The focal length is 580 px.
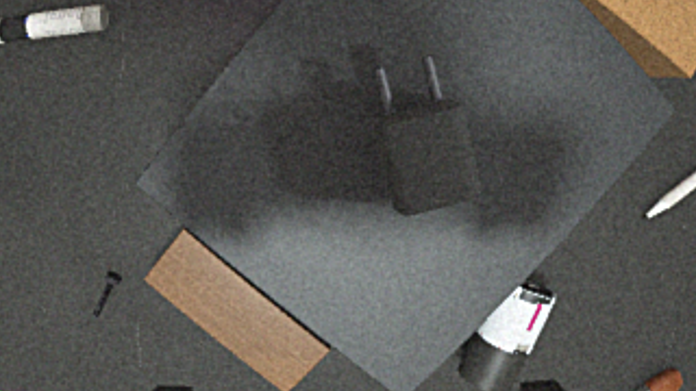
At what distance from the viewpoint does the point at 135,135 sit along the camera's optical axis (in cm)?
30.2

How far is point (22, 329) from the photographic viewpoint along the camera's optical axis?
32.4 centimetres

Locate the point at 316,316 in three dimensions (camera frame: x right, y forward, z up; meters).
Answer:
(-0.014, 0.250, -0.053)

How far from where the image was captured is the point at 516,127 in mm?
234

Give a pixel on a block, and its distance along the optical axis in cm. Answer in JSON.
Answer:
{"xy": [235, 311], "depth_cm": 29.8}

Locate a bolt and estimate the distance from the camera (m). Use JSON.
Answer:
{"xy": [112, 281], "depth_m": 0.308}

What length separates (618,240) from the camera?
1.027 ft

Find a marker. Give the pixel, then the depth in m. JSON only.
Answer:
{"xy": [35, 27], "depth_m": 0.276}

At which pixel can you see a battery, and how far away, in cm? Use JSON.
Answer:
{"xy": [505, 339], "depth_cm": 29.0}

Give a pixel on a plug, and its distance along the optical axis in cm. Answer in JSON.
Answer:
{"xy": [425, 150], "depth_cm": 21.3}

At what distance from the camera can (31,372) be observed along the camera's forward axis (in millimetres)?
330

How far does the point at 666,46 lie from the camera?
0.793 feet

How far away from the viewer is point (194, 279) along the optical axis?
0.295 metres

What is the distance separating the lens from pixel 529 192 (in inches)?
9.42

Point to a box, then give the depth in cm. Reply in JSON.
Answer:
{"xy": [316, 105], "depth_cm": 23.3}
